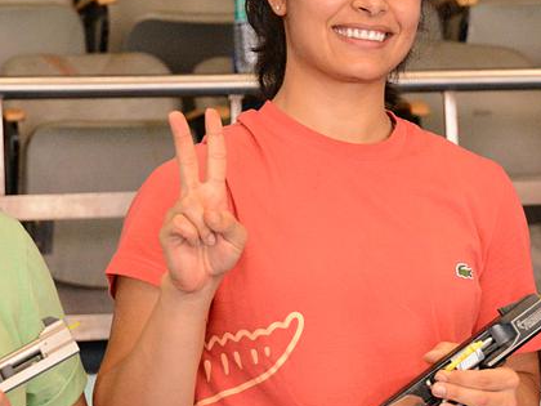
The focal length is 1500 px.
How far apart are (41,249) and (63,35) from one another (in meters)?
0.99

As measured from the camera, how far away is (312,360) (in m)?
1.46

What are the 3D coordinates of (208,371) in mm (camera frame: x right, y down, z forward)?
(-63, 169, 1503)

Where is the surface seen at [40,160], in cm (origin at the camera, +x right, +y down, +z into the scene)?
(-52, -10, 342)

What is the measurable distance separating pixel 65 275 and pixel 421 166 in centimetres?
183

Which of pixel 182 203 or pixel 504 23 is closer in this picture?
pixel 182 203

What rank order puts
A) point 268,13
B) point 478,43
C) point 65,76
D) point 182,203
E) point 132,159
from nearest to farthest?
1. point 182,203
2. point 268,13
3. point 65,76
4. point 132,159
5. point 478,43

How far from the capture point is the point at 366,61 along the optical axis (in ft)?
5.17

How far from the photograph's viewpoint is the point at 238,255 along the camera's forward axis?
140 cm

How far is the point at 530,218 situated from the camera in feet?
11.4

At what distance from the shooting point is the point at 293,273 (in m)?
1.48

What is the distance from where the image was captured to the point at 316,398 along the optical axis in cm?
146

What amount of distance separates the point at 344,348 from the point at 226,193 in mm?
191

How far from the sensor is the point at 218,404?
149 cm

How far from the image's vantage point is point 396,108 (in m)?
1.76

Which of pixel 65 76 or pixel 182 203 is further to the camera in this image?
pixel 65 76

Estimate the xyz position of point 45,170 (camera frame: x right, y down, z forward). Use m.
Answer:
(-0.51, -0.07, 3.42)

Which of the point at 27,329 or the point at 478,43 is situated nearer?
the point at 27,329

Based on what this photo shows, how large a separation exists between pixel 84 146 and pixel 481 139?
1.04m

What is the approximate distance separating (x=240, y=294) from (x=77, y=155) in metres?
2.01

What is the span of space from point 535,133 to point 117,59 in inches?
43.2

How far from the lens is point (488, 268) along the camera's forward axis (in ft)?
5.24

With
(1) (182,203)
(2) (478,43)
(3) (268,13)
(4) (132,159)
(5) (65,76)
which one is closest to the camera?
(1) (182,203)
